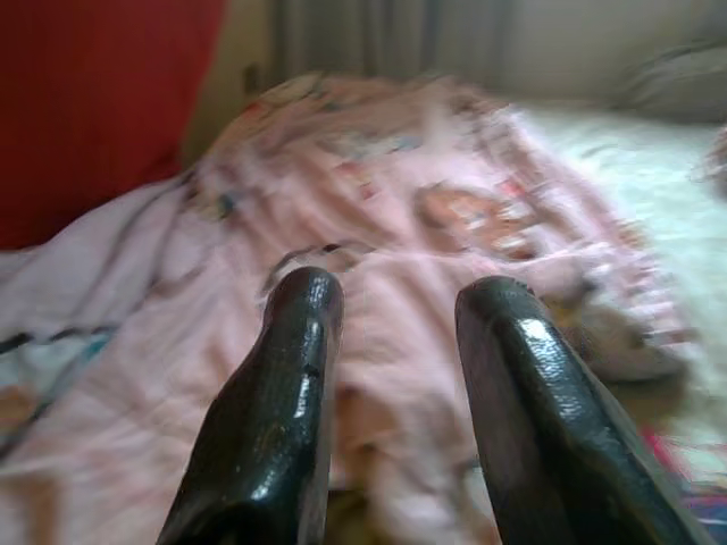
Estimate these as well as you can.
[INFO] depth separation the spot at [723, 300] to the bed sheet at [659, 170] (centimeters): 35.6
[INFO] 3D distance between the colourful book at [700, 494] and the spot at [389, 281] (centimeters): 28.7
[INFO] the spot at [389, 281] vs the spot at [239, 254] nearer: spot at [389, 281]
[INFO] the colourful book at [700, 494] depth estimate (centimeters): 34.0
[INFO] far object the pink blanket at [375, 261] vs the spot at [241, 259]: spot at [241, 259]
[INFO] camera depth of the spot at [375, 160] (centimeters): 82.4
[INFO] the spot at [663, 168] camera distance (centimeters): 92.6
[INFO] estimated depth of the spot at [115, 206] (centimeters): 54.8
